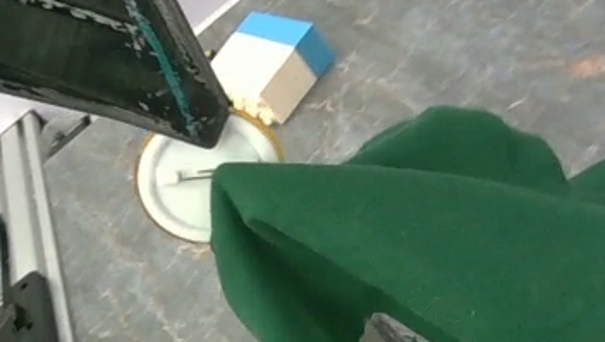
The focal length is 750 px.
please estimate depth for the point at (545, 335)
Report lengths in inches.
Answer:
8.8 in
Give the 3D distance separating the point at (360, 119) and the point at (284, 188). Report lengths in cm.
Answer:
25.3 cm
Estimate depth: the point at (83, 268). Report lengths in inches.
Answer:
19.9 in
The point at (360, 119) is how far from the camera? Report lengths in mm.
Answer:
457 mm
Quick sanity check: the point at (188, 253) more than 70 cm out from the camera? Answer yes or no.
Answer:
No
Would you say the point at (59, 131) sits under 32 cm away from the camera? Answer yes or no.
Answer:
No
